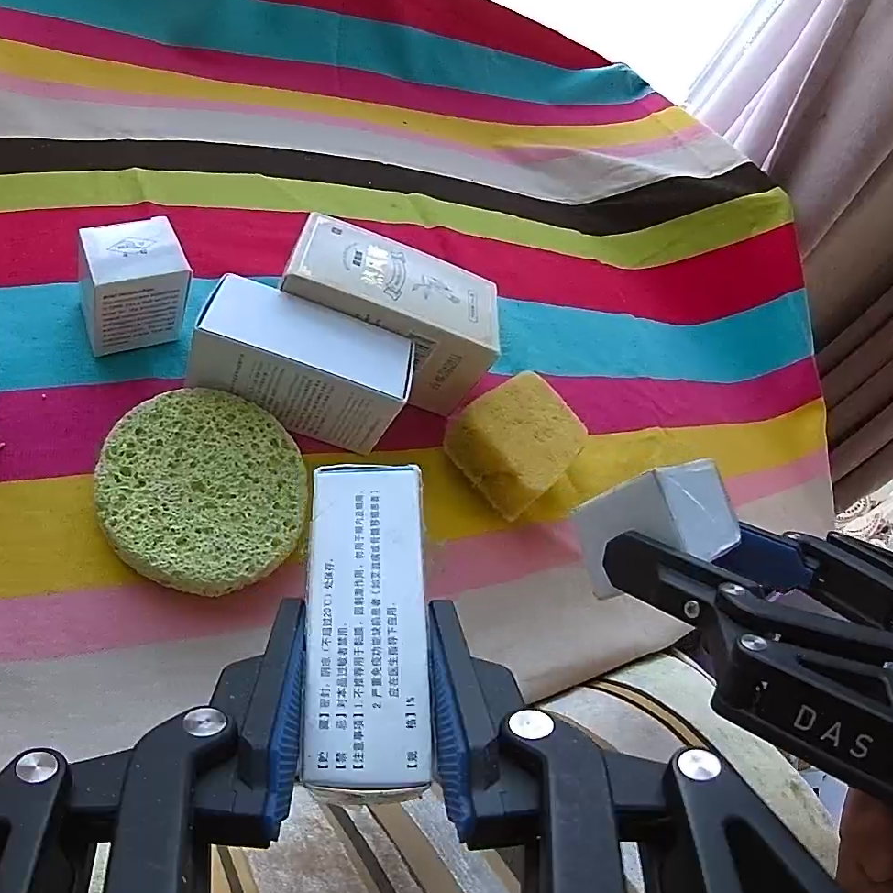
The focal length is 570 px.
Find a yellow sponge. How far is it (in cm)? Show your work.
Position in the image: (517, 439)
Endpoints: (478, 398), (554, 483)
Size in the image = sqrt((554 - 478)**2 + (483 - 398)**2) = 114 px
Actual size ~ 4.8 cm
Depth = focal length * actual size / size in the image = 570 * 4.8 / 114 = 24.0 cm
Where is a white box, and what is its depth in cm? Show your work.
Position in the image: (334, 377)
Endpoints: (195, 326), (402, 405)
Size in the image = sqrt((402 - 195)**2 + (405 - 326)**2) = 222 px
Actual size ~ 8.1 cm
Depth = focal length * actual size / size in the image = 570 * 8.1 / 222 = 20.8 cm
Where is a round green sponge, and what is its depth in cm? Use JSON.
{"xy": [201, 476], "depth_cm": 19.4}
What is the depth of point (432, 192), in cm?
39.2
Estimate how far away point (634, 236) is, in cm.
46.9
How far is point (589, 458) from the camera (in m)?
0.29
